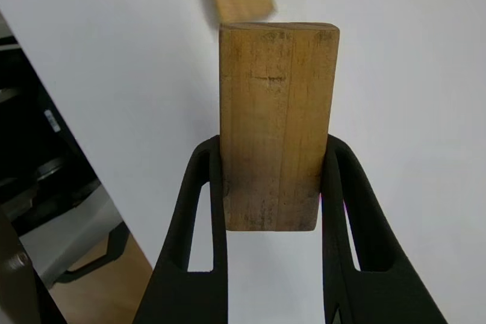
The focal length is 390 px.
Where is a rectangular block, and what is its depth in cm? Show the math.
Pixel: (276, 121)
Edge pixels: (220, 127), (328, 127)
Size in pixels = 328 - 220 = 108 px
Physical size ≈ 3.3 cm
Depth = focal length · physical size / size in pixels = 390 · 3.3 / 108 = 11.9 cm
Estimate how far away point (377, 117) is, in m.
0.28
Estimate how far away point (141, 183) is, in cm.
27.3
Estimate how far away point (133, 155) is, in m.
0.27
